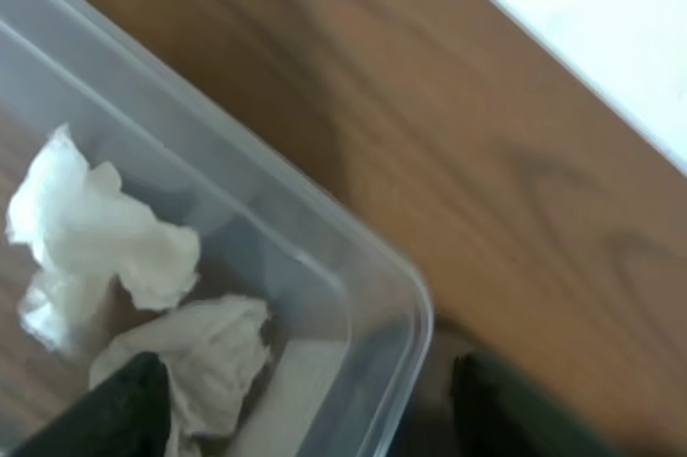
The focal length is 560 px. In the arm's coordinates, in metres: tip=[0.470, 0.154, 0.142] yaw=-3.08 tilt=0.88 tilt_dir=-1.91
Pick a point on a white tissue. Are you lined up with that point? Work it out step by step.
White tissue: pixel (223, 335)
Spot straight below the gripper: (142, 377)
Gap right in the image ≈ 0.024 m
Gap up in the image ≈ 0.016 m
Image right, in the arm's axes = (cos(yaw), sin(yaw)) = (cos(-3.08), sin(-3.08)) = (-0.998, -0.062)
Image up, in the arm's axes = (-sin(yaw), cos(yaw)) = (0.062, -0.998)
Move = gap right · image right + gap up · image up = 0.024 · (-0.998, -0.062) + 0.016 · (0.062, -0.998) = (-0.023, -0.017) m
Goal = tip + move = (0.470, 0.154) + (-0.023, -0.017) = (0.447, 0.137) m
Distance to move = √((-0.023)² + (-0.017)²) = 0.029 m
Lined up (within 0.02 m)? 0.029 ≥ 0.02, so no
